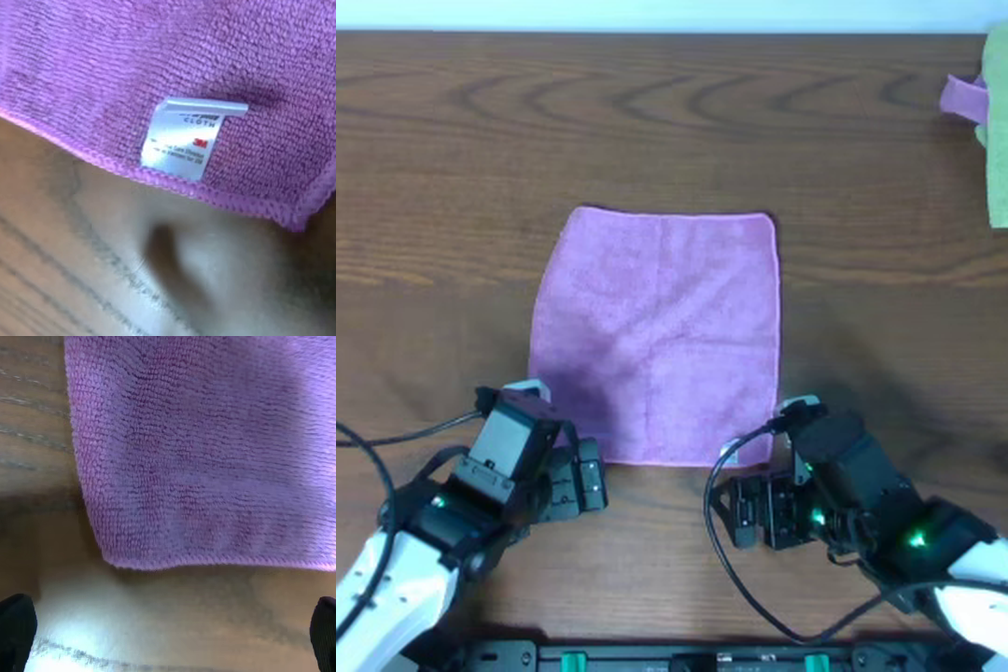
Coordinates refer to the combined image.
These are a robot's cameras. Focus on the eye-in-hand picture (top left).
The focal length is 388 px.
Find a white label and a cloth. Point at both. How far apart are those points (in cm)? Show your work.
White label: at (186, 138), depth ≈ 11.0 cm
Cloth: at (121, 48), depth ≈ 12.4 cm
Difference across the image ≈ 3.7 cm
Depth difference = 12.4 − 11.0 = 1.4 cm
Total distance = √(difference across the image² + depth difference²) = √(3.7² + 1.4²) = 4.0 cm
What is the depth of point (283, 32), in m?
0.101
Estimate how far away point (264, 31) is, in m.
0.102
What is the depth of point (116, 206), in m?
0.134
